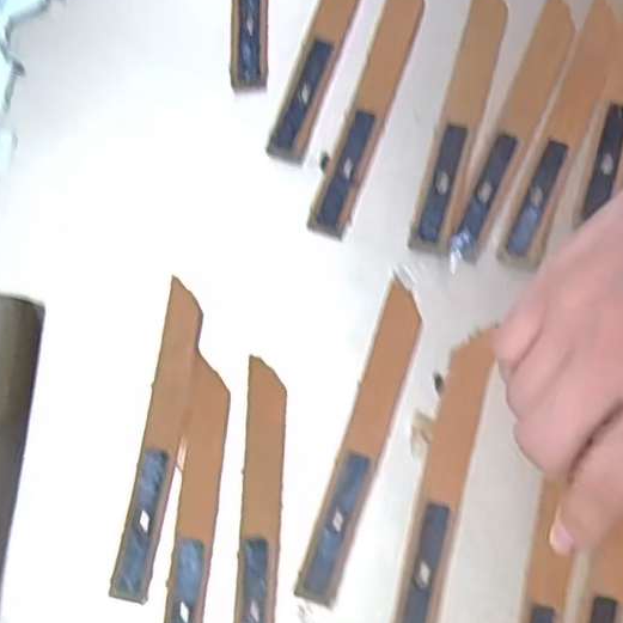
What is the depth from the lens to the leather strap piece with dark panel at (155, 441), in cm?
29.5
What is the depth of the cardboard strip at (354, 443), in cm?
29.0
